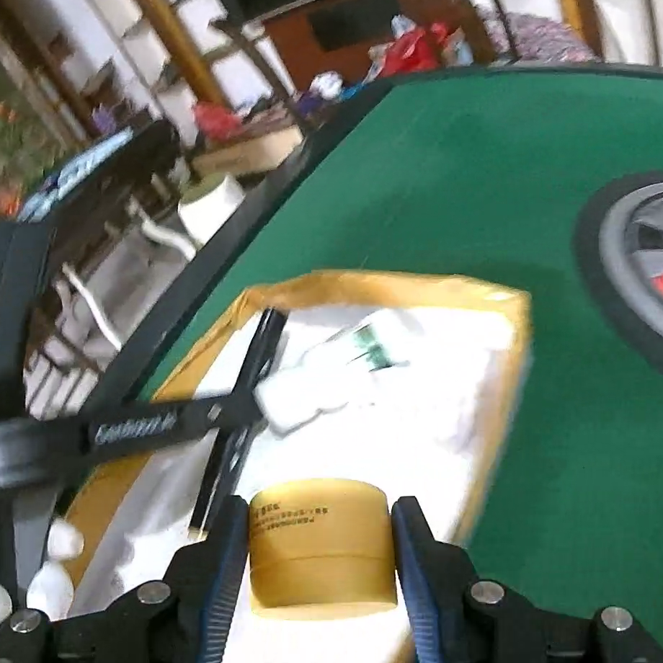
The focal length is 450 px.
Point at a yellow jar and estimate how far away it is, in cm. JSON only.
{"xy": [321, 536], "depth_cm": 9.4}
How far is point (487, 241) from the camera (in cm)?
27.3
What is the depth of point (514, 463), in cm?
18.2
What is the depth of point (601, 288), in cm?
21.2
